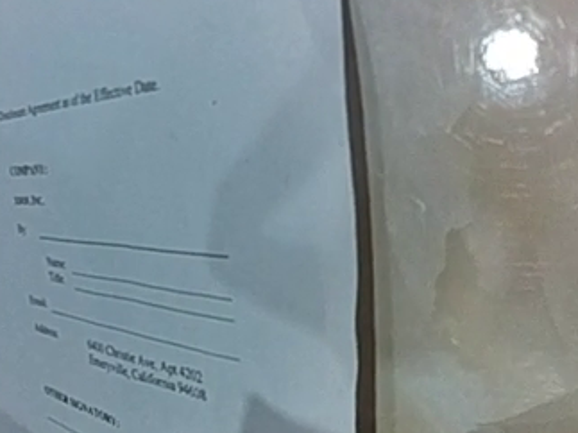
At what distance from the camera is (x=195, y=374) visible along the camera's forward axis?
13.4 centimetres

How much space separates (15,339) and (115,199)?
79 millimetres

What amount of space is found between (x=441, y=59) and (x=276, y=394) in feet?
0.236

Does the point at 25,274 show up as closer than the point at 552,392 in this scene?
No

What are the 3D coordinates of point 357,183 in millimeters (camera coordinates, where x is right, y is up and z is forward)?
(11, 6, 103)

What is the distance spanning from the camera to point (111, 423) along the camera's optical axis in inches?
6.19

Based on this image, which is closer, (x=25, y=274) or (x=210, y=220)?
(x=210, y=220)

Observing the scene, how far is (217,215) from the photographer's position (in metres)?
0.122

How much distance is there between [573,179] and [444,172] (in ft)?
0.067

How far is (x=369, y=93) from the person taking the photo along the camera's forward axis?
9.8cm

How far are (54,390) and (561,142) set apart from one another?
0.158 m

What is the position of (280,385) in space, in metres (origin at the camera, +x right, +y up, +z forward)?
(-0.001, -0.034, 0.120)

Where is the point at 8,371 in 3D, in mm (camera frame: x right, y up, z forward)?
(-96, -55, 191)

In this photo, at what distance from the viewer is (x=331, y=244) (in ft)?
0.353

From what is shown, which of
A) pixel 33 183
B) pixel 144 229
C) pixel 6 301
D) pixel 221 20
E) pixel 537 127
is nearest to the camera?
pixel 537 127

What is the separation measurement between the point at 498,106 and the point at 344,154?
0.028 metres

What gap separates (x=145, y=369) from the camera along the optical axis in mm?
144

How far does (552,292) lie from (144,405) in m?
0.104

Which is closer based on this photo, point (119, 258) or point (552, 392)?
point (552, 392)

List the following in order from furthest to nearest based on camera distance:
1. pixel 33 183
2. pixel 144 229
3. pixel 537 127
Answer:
pixel 33 183, pixel 144 229, pixel 537 127

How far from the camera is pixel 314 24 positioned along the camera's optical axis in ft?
0.333

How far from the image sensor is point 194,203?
0.125 m

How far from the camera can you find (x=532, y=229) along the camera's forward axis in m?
0.087
